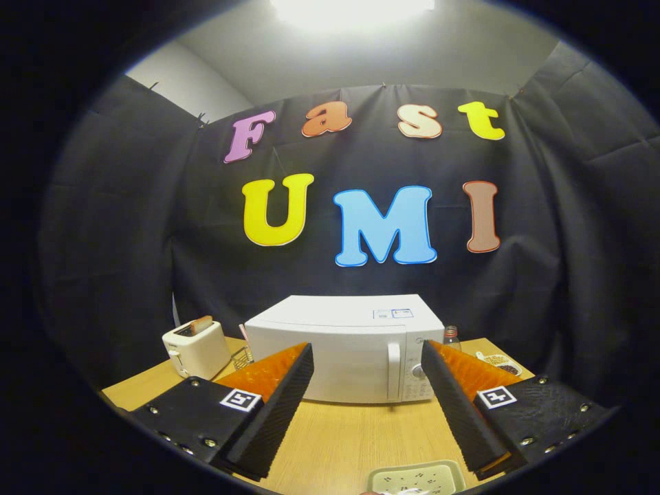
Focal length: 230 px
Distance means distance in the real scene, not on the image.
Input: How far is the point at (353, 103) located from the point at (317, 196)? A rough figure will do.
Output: approximately 0.54 metres
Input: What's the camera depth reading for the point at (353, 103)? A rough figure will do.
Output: approximately 0.81 metres
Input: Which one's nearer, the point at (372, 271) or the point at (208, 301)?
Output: the point at (372, 271)
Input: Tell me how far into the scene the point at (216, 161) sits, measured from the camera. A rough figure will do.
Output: approximately 0.97 metres
